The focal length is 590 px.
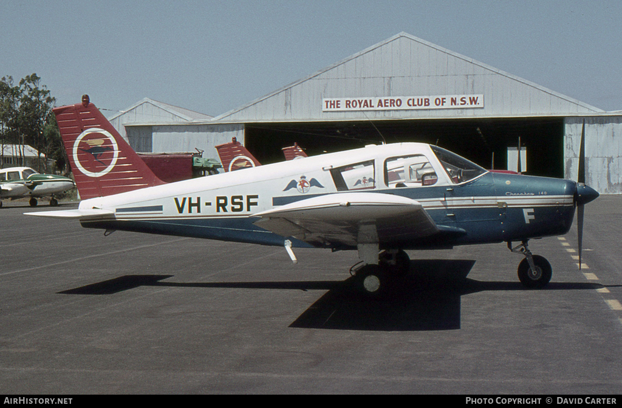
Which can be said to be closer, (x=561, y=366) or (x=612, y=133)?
(x=561, y=366)

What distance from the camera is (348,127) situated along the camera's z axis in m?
42.9

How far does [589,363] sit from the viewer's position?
16.6 ft

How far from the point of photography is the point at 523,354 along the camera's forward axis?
537 cm

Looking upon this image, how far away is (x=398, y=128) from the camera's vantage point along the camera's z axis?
44031mm

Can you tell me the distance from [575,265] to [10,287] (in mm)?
9726

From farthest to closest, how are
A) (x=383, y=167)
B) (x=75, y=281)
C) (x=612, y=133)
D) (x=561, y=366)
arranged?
(x=612, y=133), (x=75, y=281), (x=383, y=167), (x=561, y=366)

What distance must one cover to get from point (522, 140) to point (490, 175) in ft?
143

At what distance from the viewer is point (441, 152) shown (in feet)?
28.0

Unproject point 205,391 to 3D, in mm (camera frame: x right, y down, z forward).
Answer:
(-814, 1443, 4492)

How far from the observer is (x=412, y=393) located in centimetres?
437

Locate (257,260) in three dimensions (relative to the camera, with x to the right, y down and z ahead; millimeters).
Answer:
(-1110, 1186, 12219)

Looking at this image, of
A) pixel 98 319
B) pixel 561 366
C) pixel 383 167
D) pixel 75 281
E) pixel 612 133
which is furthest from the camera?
pixel 612 133

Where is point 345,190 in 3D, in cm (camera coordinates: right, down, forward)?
(51, -20, 851)

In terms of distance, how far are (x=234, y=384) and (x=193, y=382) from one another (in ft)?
1.14

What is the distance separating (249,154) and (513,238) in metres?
16.7

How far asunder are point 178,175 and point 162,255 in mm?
26760

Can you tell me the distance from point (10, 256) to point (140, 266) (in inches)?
149

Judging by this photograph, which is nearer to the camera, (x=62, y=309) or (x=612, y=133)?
(x=62, y=309)

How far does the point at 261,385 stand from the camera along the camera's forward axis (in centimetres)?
462

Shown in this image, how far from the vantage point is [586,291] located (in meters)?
8.25

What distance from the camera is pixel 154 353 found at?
564 centimetres

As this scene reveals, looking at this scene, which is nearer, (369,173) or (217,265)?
(369,173)
